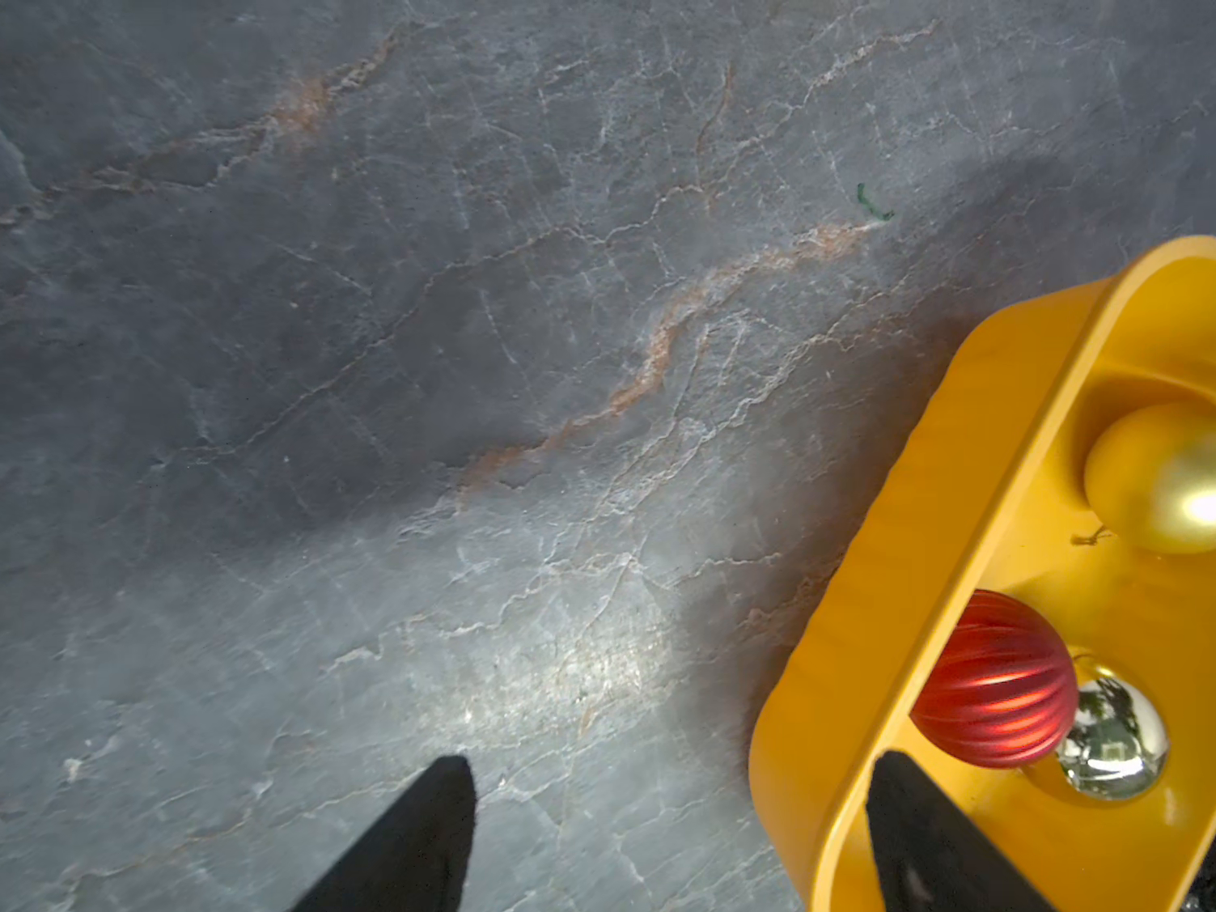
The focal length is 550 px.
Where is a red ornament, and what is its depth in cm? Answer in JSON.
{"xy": [995, 706], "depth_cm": 17.7}
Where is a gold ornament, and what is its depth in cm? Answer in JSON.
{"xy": [1179, 490], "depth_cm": 18.9}
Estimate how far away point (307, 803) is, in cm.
16.3
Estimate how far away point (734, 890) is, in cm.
21.6
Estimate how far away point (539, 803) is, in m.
0.186
